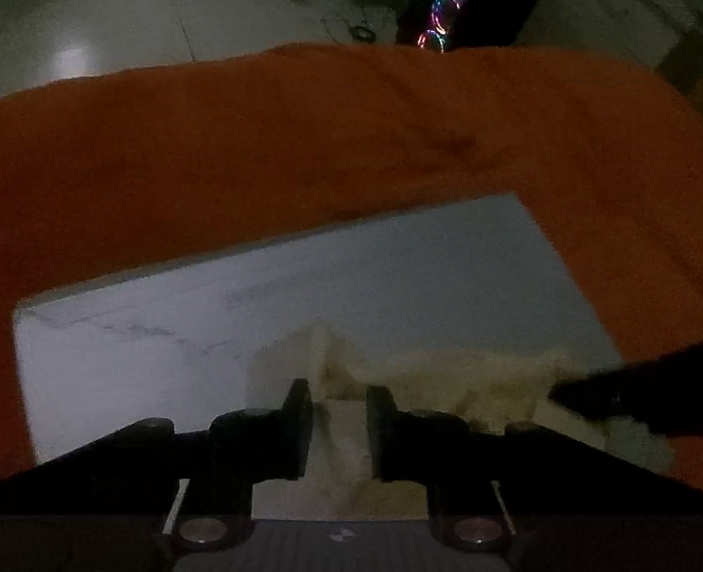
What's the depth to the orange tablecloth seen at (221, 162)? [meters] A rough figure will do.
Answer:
0.34 meters
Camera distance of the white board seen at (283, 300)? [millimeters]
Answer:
257 millimeters
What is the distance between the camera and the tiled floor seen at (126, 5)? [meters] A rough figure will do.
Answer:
1.29 meters
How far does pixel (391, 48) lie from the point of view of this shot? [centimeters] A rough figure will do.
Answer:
47 centimeters
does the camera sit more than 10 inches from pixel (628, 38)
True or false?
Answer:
True
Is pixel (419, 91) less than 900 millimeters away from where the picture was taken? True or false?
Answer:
True
